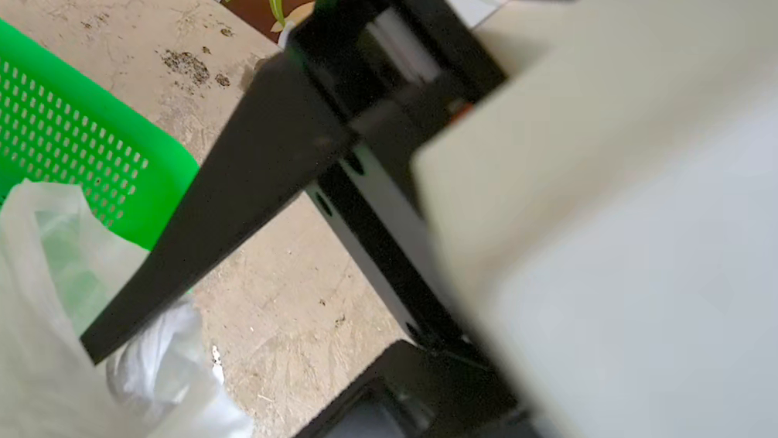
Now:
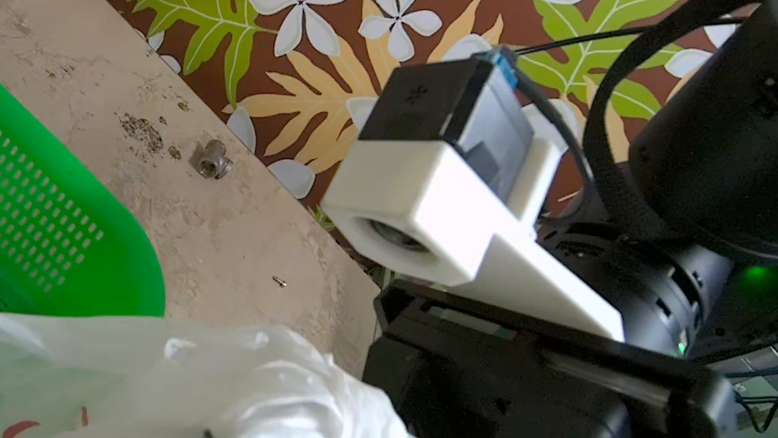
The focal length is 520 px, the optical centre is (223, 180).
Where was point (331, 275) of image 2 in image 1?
hidden
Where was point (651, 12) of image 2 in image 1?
out of view
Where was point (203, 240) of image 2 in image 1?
hidden
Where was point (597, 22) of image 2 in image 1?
out of view
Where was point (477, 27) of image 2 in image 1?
out of view
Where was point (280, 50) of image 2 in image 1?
out of view
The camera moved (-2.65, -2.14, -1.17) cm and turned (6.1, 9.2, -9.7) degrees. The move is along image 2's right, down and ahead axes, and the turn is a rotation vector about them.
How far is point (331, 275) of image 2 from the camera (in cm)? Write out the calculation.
Same point in image 1: hidden, so can't triangulate
Depth by eye ≈ 67.7 cm
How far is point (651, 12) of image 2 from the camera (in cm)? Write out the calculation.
Same point in image 1: out of view, so can't triangulate
Depth by eye ≈ 56.3 cm
